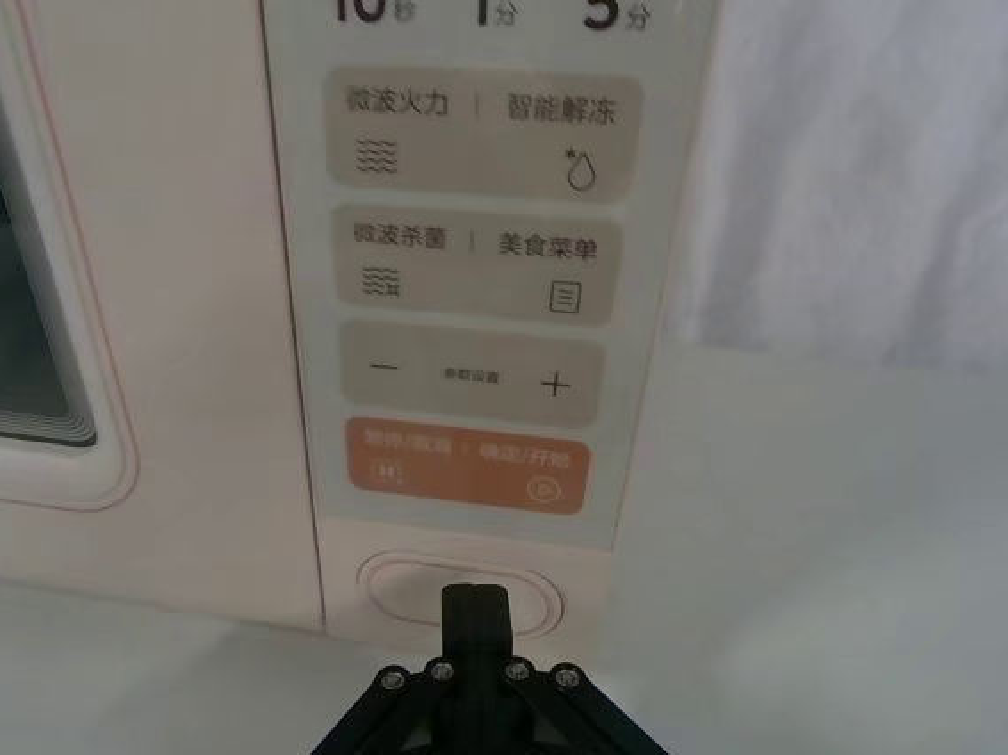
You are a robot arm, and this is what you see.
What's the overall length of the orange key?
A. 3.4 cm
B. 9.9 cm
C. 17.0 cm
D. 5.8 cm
D
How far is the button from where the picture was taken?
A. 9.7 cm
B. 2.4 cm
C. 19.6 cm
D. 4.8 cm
C
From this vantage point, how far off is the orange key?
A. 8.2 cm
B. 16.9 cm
B
